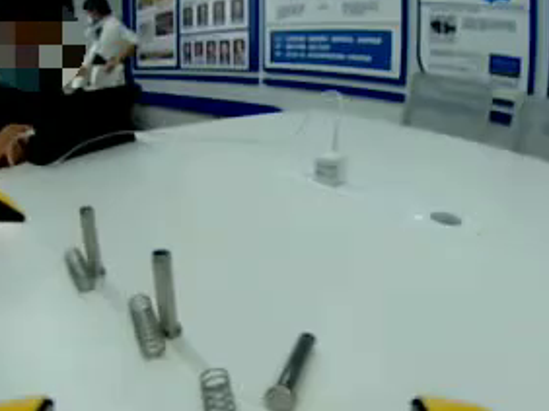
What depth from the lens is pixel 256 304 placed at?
11.08 inches

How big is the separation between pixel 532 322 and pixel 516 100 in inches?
32.23

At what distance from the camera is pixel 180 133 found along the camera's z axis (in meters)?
0.87

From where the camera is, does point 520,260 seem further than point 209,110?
No

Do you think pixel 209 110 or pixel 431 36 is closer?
pixel 431 36

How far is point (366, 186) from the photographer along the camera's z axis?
0.55 m

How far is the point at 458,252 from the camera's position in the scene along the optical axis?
0.37m

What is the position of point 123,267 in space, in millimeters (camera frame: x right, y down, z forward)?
(-125, 52, 321)

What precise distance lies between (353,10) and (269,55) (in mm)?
806

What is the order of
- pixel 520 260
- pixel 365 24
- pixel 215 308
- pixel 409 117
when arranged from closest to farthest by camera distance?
pixel 215 308
pixel 520 260
pixel 409 117
pixel 365 24

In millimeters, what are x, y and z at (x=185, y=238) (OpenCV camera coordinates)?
(-83, 31, 377)

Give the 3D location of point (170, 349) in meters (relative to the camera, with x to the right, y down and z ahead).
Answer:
(-0.062, 0.088, 0.232)

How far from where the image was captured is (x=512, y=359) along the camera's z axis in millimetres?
221

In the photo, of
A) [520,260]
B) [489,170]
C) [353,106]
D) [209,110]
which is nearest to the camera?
[520,260]

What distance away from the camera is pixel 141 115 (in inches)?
181.06

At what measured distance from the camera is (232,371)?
218 millimetres

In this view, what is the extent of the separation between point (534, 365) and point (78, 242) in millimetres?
393

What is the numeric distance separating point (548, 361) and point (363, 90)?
2402 millimetres

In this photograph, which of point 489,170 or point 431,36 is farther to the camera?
point 431,36

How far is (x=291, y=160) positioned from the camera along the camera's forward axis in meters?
0.67

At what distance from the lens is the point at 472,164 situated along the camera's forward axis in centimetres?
71.2

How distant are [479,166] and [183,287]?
0.62 meters

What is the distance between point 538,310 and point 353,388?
0.595 feet
